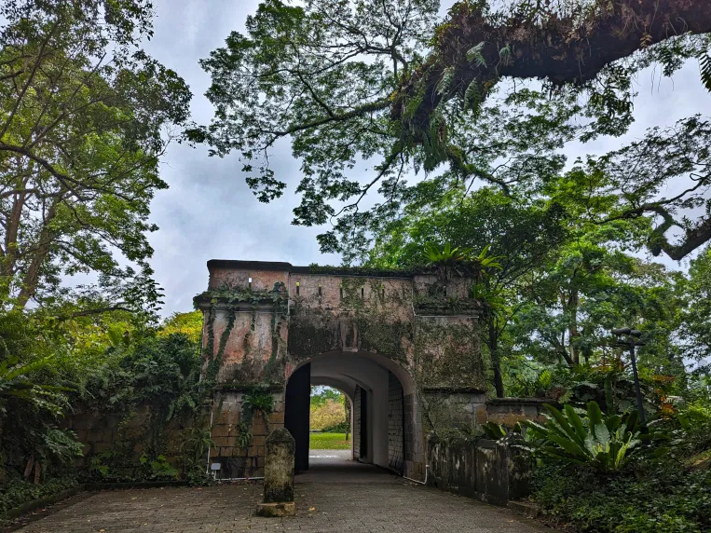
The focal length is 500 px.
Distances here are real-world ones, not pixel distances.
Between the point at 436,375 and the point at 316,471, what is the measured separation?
15.2ft

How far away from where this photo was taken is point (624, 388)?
9.47m

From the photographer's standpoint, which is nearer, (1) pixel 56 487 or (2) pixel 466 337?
(1) pixel 56 487

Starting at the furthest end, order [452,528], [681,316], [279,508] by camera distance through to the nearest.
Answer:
[681,316]
[279,508]
[452,528]

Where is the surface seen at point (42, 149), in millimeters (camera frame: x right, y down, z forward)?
(-8375, -3132, 13745)

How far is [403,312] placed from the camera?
11.8 metres

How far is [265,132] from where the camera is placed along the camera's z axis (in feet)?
33.5

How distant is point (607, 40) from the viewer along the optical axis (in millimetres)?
5838

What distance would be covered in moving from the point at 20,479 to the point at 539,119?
442 inches

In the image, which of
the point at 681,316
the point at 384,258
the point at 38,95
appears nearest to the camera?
the point at 38,95

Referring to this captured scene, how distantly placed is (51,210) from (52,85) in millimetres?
7109

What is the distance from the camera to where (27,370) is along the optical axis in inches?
283

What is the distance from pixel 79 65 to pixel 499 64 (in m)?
7.40

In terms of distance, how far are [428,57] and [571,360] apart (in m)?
13.4

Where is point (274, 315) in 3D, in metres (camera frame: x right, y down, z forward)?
(-1.81, 1.10, 11.35)

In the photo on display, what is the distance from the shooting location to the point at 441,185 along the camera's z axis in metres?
15.3

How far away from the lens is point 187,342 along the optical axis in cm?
1165

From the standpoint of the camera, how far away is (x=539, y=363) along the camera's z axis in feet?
62.1

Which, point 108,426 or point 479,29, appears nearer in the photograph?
point 479,29

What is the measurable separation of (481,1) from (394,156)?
11.4 feet

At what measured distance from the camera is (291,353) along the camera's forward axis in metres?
11.3

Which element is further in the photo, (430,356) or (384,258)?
(384,258)

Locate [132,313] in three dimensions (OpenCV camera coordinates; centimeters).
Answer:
(-553, 117, 1269)
